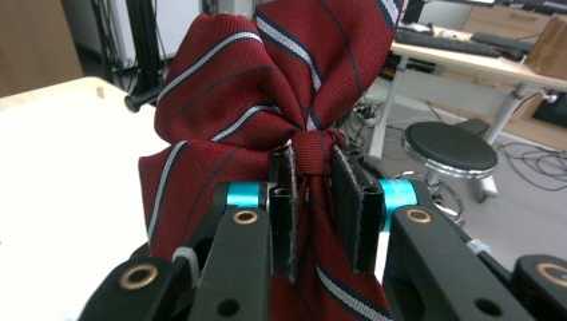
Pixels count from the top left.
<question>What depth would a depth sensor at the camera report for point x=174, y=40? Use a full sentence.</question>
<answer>Point x=174, y=40 lies at roughly 2.23 m from the camera.</answer>
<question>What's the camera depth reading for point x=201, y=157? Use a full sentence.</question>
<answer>The depth of point x=201, y=157 is 0.09 m.</answer>
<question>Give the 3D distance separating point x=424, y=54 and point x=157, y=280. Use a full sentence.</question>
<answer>In the real scene, point x=424, y=54 and point x=157, y=280 are separated by 1.30 m, point to point.</answer>
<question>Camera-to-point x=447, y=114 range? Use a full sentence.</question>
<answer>Measured from the camera, point x=447, y=114 is 2.24 m away.</answer>
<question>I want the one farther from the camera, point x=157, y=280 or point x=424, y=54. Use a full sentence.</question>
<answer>Of point x=157, y=280 and point x=424, y=54, the one farther from the camera is point x=424, y=54.</answer>
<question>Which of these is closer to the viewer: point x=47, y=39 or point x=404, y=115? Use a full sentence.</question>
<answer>Of the two, point x=47, y=39 and point x=404, y=115, the one nearest the camera is point x=47, y=39.</answer>
